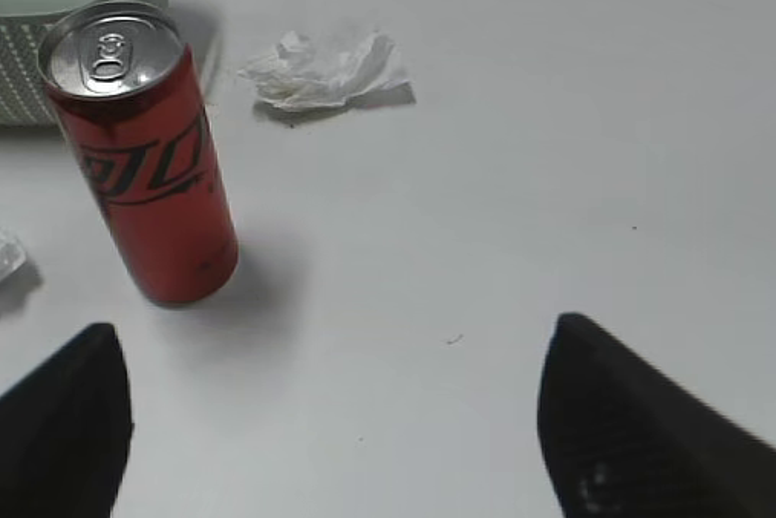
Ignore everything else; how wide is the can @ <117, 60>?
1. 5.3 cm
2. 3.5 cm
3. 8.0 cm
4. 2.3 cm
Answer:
1.
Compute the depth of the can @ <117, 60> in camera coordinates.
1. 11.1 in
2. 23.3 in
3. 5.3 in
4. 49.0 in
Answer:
1.
